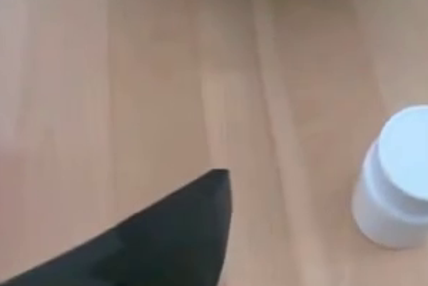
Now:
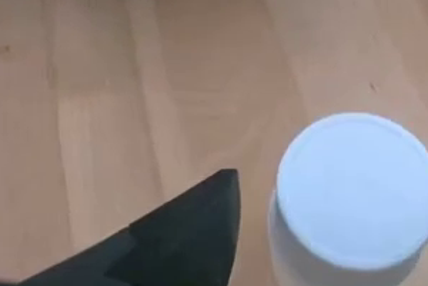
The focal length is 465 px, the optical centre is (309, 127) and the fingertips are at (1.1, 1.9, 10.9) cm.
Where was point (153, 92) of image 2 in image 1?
[270, 85]
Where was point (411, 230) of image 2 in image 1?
out of view
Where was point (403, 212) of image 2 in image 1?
out of view
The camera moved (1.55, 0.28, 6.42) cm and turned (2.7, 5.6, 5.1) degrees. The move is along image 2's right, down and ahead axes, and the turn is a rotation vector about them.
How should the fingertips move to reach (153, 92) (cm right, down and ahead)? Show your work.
In image 1: (270, 85)
Lens distortion: small
Without the rotation = (270, 85) rotated by (-2.7, -5.6, -5.1) degrees = (221, 112)
Disparity in x = 221 - 153 = 68 px
Pixels from centre = 221 - 309 = -88 px
Depth = (focal length * move right - pixels from centre * move ahead) / disparity = (465 * 1.55 - (-88) * 6.42) / 68 = (720.75 - (-564.96)) / 68 = 1285.71 / 68 = 18.9 cm
Right of the camera = (x - centre x) * depth / focal length = (153 - 309) * 18.9 / 465 = -6.3 cm
Down from the camera = (y - centre y) * depth / focal length = (92 - 127) * 18.9 / 465 = -1.4 cm
From the fingertips = (right, down, depth) - fingertips = (-6.3, -1.4, 18.9) - (1.1, 1.9, 10.9) = (-7.4, -3.3, 8.0) cm
If I closed now, would that point be between the fingertips? no
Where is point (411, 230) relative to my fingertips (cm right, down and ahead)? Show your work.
In image 1: out of view, so can't triangulate
Depth by eye ~ 9.6 cm
Right of the camera = (x - centre x) * depth / focal length = (411 - 309) * 9.6 / 465 = 2.1 cm
Down from the camera = (y - centre y) * depth / focal length = (230 - 127) * 9.6 / 465 = 2.1 cm
From the fingertips = (right, down, depth) - fingertips = (2.1, 2.1, 9.6) - (1.1, 1.9, 10.9) = (1.0, 0.2, -1.3) cm
If I closed now, would that point be between the fingertips? yes
